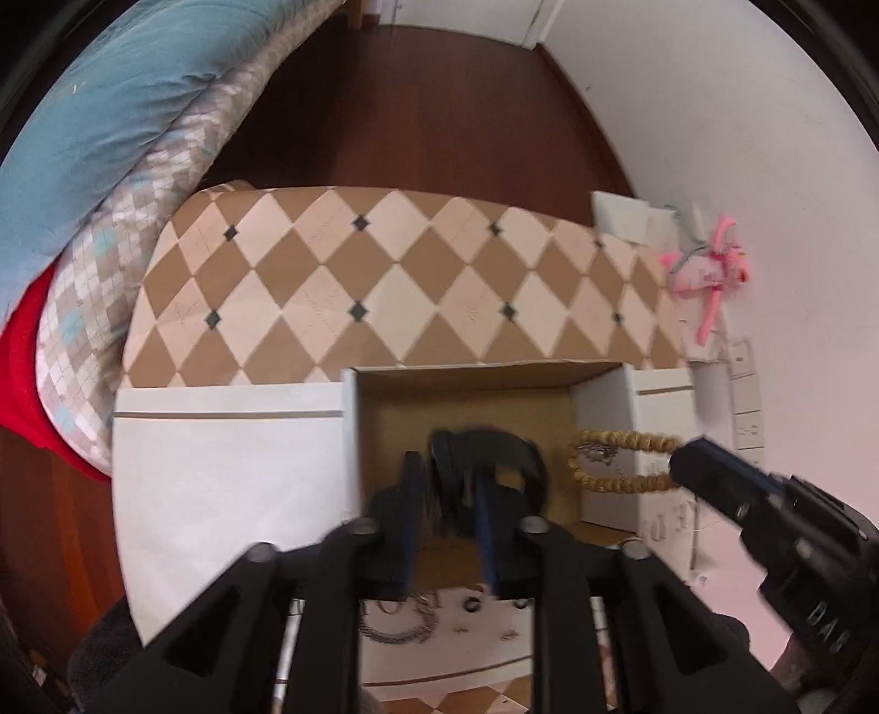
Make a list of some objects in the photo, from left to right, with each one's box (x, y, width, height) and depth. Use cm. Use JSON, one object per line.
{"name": "checkered mattress", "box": [121, 187, 562, 201], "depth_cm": 24.3}
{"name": "open cardboard box", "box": [344, 361, 352, 231], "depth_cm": 23.6}
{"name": "silver chain bracelet", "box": [359, 595, 79, 50], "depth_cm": 20.4}
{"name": "pink plush toy", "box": [660, 214, 90, 131], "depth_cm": 61.9}

